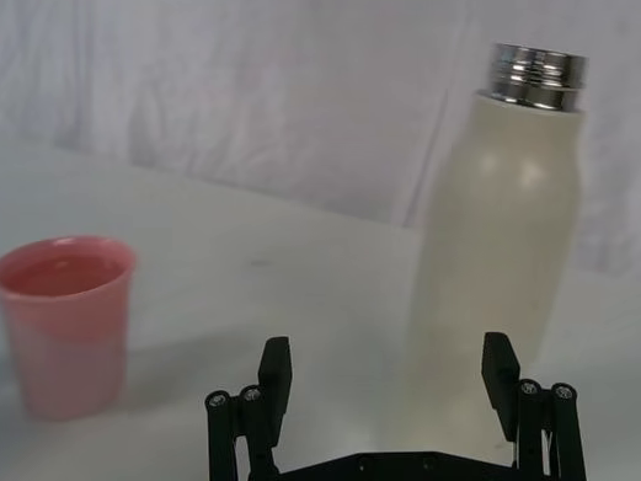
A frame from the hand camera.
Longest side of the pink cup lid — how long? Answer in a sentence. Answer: That's around 10.1 centimetres.
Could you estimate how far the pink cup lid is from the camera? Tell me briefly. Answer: 23.8 centimetres or so.
